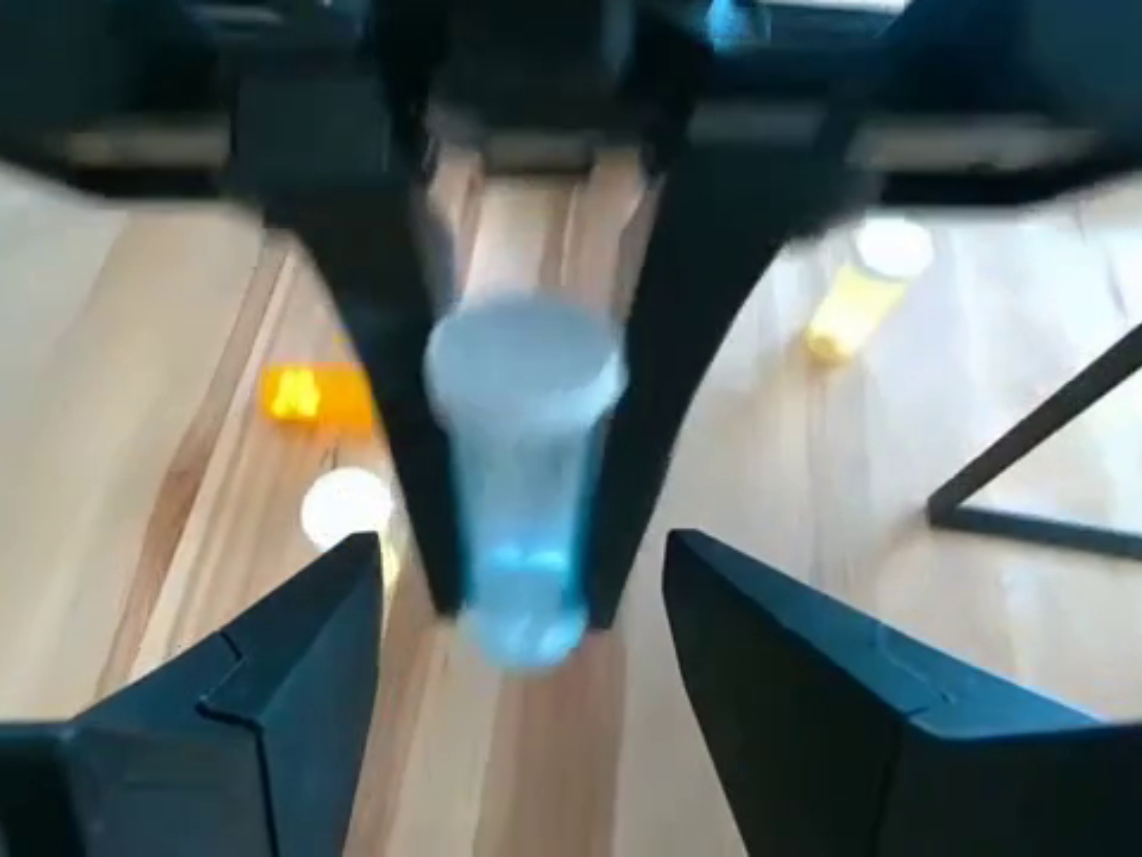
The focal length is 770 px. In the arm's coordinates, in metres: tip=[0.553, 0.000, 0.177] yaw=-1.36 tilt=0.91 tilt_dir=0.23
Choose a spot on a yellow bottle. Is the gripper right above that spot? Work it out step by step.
Yellow bottle: at (888, 263)
Spot straight below the gripper: (529, 607)
Gap right in the picture ≈ 0.143 m
Gap up in the picture ≈ 0.160 m
Picture right, in the arm's axes = (cos(yaw), sin(yaw)) = (cos(-1.36), sin(-1.36)) = (0.209, -0.978)
Picture up, in the arm's axes = (-sin(yaw), cos(yaw)) = (0.978, 0.209)
Move = gap right · picture right + gap up · picture up = 0.143 · (0.209, -0.978) + 0.160 · (0.978, 0.209) = (0.186, -0.106) m
Goal = tip + move = (0.553, 0.000) + (0.186, -0.106) = (0.739, -0.106) m
Length of the move = √(0.186² + (-0.106)²) = 0.214 m
Lined up (within 0.02 m)? 0.214 ≥ 0.02, so no
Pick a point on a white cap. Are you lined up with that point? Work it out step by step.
White cap: at (524, 353)
Spot straight below the gripper: (529, 607)
Gap right in the picture ≈ -0.002 m
Gap up in the picture ≈ 0.022 m
Picture right, in the arm's axes = (cos(yaw), sin(yaw)) = (cos(-1.36), sin(-1.36)) = (0.209, -0.978)
Picture up, in the arm's axes = (-sin(yaw), cos(yaw)) = (0.978, 0.209)
Move = gap right · picture right + gap up · picture up = -0.002 · (0.209, -0.978) + 0.022 · (0.978, 0.209) = (0.021, 0.007) m
Goal = tip + move = (0.553, 0.000) + (0.021, 0.007) = (0.574, 0.007) m
Length of the move = √(0.021² + 0.007²) = 0.022 m
Lined up (within 0.02 m)? 0.022 ≥ 0.02, so no
